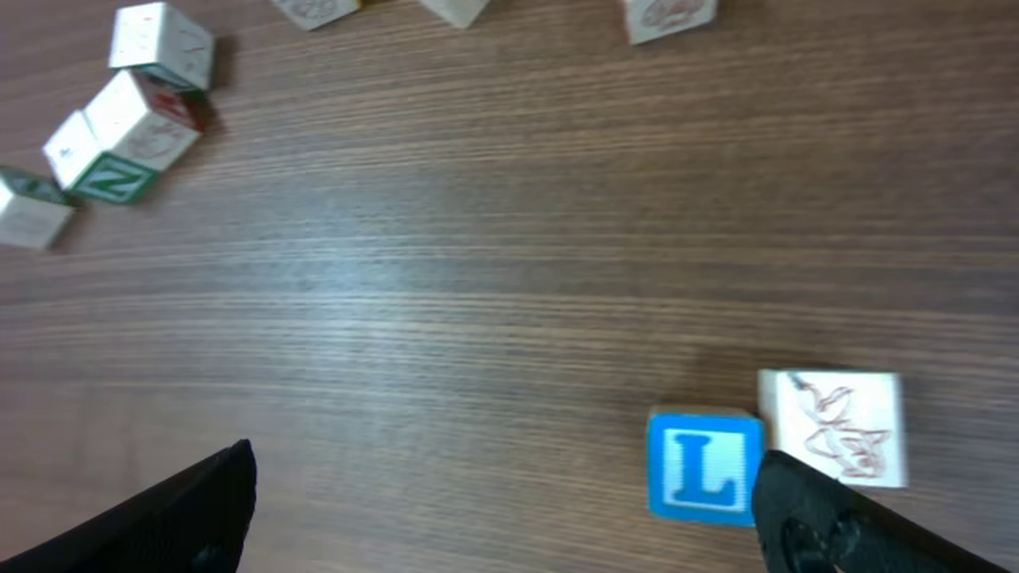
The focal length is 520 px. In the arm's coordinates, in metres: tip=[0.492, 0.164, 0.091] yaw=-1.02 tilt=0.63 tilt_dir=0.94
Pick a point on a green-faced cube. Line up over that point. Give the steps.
Green-faced cube: at (37, 209)
Spot straight below the gripper: (576, 418)
Gap right in the image ≈ -0.279 m
Gap up in the image ≈ 0.098 m
Image right, in the arm's axes = (cos(yaw), sin(yaw)) = (cos(-1.02), sin(-1.02)) = (0.523, -0.852)
Image up, in the arm's axes = (-sin(yaw), cos(yaw)) = (0.852, 0.523)
Move = gap right * image right + gap up * image up = -0.279 * (0.523, -0.852) + 0.098 * (0.852, 0.523) = (-0.062, 0.289) m
Target = tip + move = (0.492, 0.164) + (-0.062, 0.289) = (0.430, 0.453) m
Distance to move = sqrt((-0.062)^2 + 0.289^2) = 0.296 m
Already lined up (within 0.02 m)? 0.296 >= 0.02, so no
